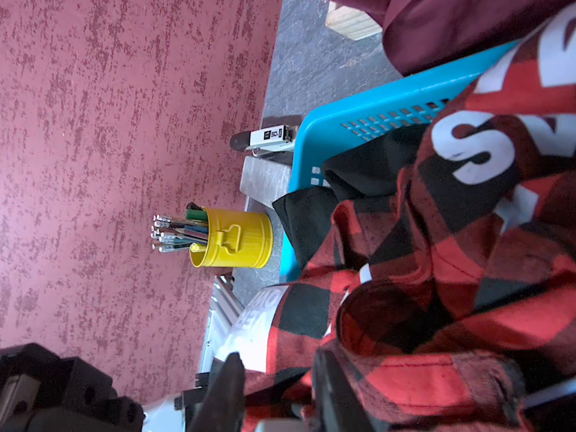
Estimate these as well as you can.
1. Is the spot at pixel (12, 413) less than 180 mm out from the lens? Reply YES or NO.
YES.
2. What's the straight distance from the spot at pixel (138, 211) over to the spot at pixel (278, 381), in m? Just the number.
0.469
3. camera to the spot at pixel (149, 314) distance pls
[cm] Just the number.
69.1
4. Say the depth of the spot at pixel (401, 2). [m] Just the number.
0.173
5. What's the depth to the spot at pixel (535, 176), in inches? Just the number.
5.6
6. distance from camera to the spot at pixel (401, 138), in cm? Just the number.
23.9
